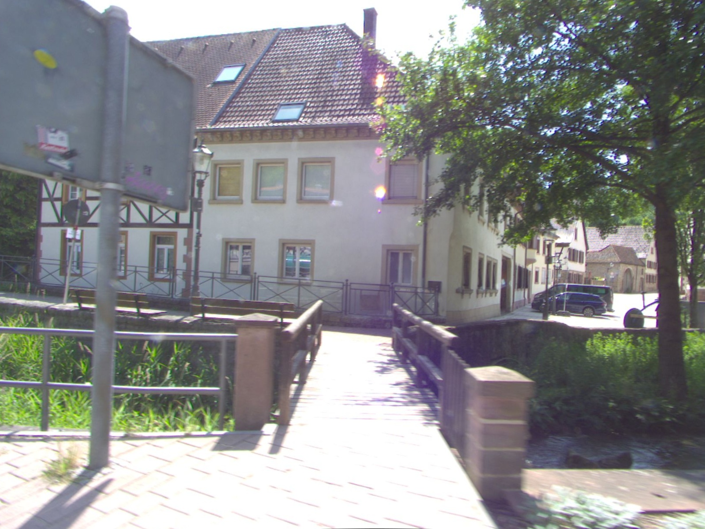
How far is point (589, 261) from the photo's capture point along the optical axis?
68.5m

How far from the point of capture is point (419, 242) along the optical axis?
574 inches

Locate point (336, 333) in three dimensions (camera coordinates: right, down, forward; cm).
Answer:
(-39, 166, 1075)

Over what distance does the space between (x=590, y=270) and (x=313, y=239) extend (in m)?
66.7

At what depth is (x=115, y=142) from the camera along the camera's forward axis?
3278 millimetres

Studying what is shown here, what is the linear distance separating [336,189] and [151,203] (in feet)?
39.1

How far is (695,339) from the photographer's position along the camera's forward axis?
14.9 m

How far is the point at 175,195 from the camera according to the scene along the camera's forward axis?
412cm

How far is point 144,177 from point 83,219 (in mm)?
8508

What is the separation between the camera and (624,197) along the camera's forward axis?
14084mm

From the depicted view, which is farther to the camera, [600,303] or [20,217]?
[600,303]

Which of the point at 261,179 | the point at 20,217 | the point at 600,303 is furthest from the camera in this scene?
the point at 600,303

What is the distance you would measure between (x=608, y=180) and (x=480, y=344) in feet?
19.2

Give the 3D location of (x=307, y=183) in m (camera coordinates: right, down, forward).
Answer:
(-1.62, -2.84, 16.02)

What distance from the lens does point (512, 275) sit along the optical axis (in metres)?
27.4

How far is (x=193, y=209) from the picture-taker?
14.7 ft

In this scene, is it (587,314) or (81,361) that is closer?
(81,361)

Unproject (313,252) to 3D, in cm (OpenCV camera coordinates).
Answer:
(-140, -40, 1563)

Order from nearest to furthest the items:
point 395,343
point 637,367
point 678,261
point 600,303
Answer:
point 395,343 < point 678,261 < point 637,367 < point 600,303

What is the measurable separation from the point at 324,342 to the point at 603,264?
70787mm

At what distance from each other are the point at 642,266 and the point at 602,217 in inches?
2728

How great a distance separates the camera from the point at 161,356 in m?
8.67

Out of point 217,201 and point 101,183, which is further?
point 217,201
